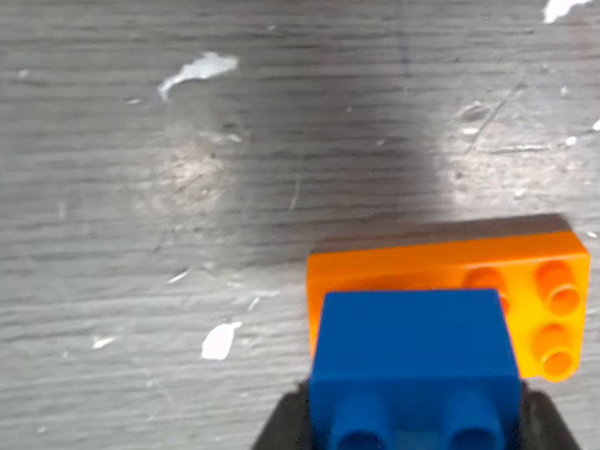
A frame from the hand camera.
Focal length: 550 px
How distant is the blue square brick @ (412, 336) from the orange oblong brick @ (558, 316)?
0.049 metres
What distance is the blue square brick @ (412, 336) from the camera at?
Around 0.086 metres.
Which has more distance from the camera: the orange oblong brick @ (558, 316) or pixel (170, 407)?
Pixel (170, 407) is more distant.
closer to camera: pixel (127, 374) or pixel (524, 129)?
That's pixel (524, 129).
For this image, is the camera closer to pixel (227, 264) or not, when compared with pixel (507, 2)? Yes or no?
No.
Tell me how far it is between pixel (507, 2) and pixel (383, 379).
That's roughly 0.070 metres.
